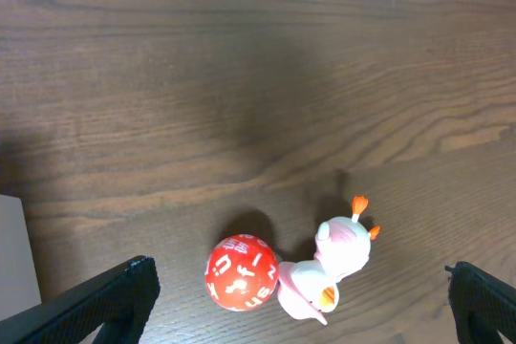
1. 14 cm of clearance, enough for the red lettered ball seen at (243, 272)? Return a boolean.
true
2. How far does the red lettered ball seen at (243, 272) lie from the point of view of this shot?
approx. 24.7 cm
